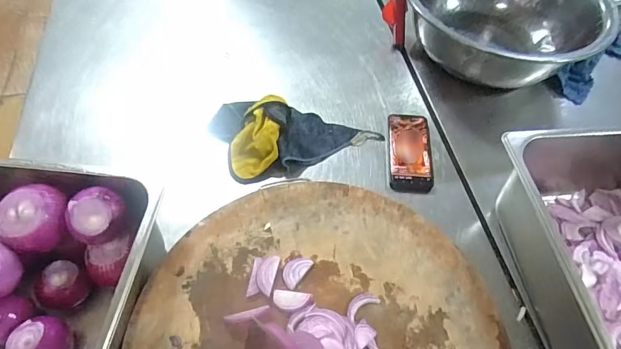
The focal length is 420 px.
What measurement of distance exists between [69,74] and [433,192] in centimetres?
80.3

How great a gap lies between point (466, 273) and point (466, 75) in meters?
0.47

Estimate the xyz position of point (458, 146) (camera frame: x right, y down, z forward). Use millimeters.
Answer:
(290, -56, 813)

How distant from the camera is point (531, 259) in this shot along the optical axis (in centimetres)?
59.7

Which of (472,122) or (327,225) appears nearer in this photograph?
(327,225)

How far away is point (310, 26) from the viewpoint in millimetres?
1031

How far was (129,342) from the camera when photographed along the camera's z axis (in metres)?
0.51

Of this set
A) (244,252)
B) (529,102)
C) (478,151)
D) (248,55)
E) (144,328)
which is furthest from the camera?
(248,55)

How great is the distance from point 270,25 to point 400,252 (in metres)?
0.70

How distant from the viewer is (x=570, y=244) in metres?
0.64

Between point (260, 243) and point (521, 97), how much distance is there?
0.66 metres

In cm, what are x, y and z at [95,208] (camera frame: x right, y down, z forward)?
(-28.2, 4.5, 54.5)

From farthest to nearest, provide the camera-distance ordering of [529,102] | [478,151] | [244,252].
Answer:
[529,102]
[478,151]
[244,252]

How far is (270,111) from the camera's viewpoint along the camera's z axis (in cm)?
75.6

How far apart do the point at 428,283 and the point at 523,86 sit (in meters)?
0.56

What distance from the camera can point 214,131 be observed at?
798mm

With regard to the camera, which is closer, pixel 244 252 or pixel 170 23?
pixel 244 252

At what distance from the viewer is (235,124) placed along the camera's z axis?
0.81 m

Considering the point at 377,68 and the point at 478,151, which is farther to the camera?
the point at 377,68

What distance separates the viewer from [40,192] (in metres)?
0.55

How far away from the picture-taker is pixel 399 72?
91.6 centimetres

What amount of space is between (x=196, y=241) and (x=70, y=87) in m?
0.54

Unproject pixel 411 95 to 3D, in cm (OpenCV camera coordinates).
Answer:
(21.1, -16.6, 86.9)
